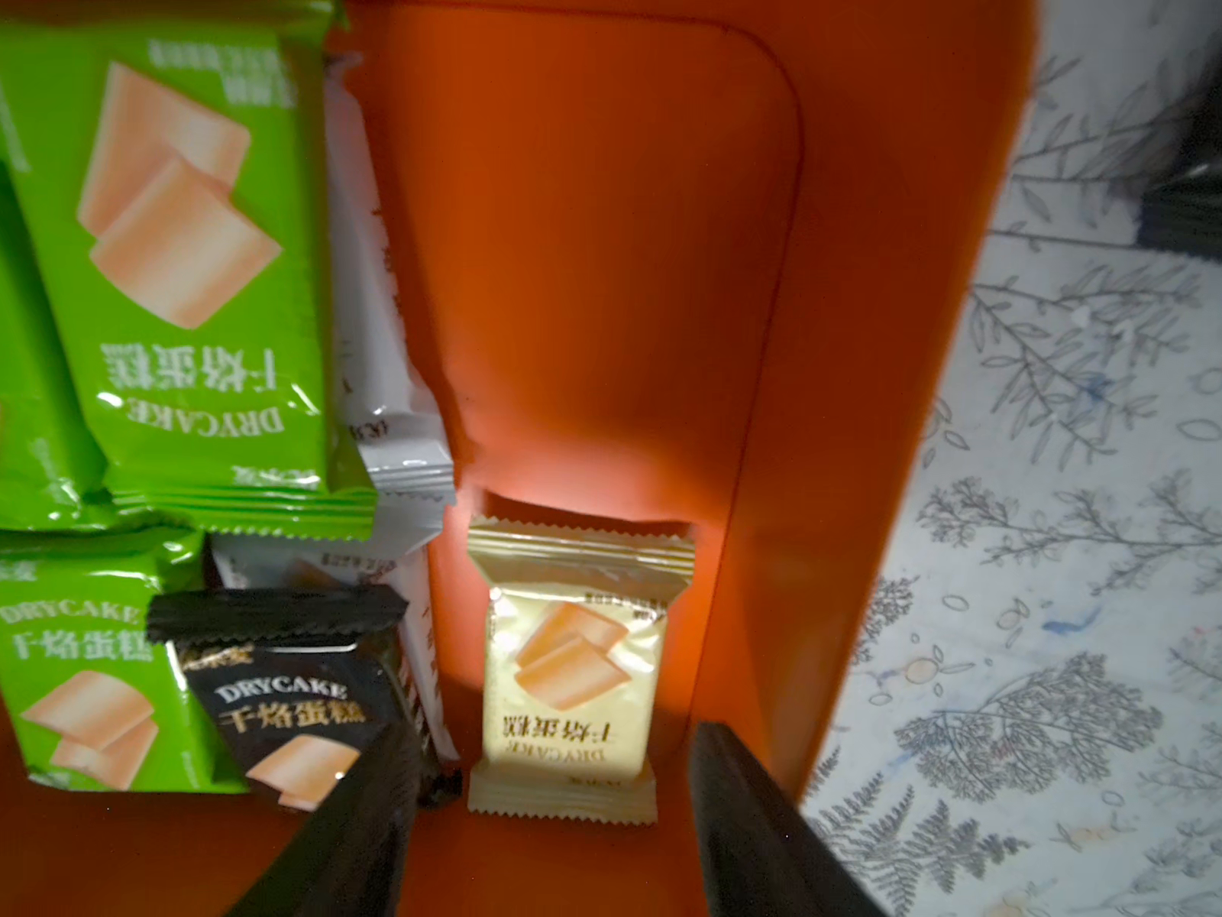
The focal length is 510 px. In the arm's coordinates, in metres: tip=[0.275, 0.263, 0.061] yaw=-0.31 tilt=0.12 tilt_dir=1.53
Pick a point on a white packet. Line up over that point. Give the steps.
White packet: pixel (389, 406)
Spot straight below the gripper: (561, 636)
Gap right in the image ≈ -0.036 m
Gap up in the image ≈ 0.054 m
Image right, in the arm's axes = (cos(yaw), sin(yaw)) = (cos(-0.31), sin(-0.31)) = (0.952, -0.305)
Image up, in the arm's axes = (-sin(yaw), cos(yaw)) = (0.305, 0.952)
Move = gap right · image right + gap up · image up = -0.036 · (0.952, -0.305) + 0.054 · (0.305, 0.952) = (-0.018, 0.062) m
Target = tip + move = (0.275, 0.263) + (-0.018, 0.062) = (0.257, 0.325) m
Length of the move = √((-0.018)² + 0.062²) = 0.065 m
Lined up before the move (within 0.02 m)? 0.065 ≥ 0.02, so no
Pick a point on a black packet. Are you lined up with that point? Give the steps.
Black packet: pixel (293, 666)
Spot straight below the gripper: (561, 636)
Gap right in the image ≈ -0.055 m
Gap up in the image ≈ 0.007 m, ignoring height (the point only appears below the landing spot because of the viewpoint)
Image right, in the arm's axes = (cos(yaw), sin(yaw)) = (cos(-0.31), sin(-0.31)) = (0.952, -0.305)
Image up, in the arm's axes = (-sin(yaw), cos(yaw)) = (0.305, 0.952)
Move = gap right · image right + gap up · image up = -0.055 · (0.952, -0.305) + 0.007 · (0.305, 0.952) = (-0.050, 0.023) m
Target = tip + move = (0.275, 0.263) + (-0.050, 0.023) = (0.225, 0.286) m
Length of the move = √((-0.050)² + 0.023²) = 0.055 m
Lined up (within 0.02 m)? 0.055 ≥ 0.02, so no
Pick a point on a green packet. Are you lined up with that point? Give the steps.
Green packet: pixel (110, 724)
Spot straight below the gripper: (561, 636)
Gap right in the image ≈ -0.104 m
Gap up in the image ≈ -0.014 m
Image right, in the arm's axes = (cos(yaw), sin(yaw)) = (cos(-0.31), sin(-0.31)) = (0.952, -0.305)
Image up, in the arm's axes = (-sin(yaw), cos(yaw)) = (0.305, 0.952)
Move = gap right · image right + gap up · image up = -0.104 · (0.952, -0.305) + (-0.014) · (0.305, 0.952) = (-0.103, 0.018) m
Target = tip + move = (0.275, 0.263) + (-0.103, 0.018) = (0.172, 0.281) m
Length of the move = √((-0.103)² + 0.018²) = 0.105 m
Lined up (within 0.02 m)? 0.105 ≥ 0.02, so no
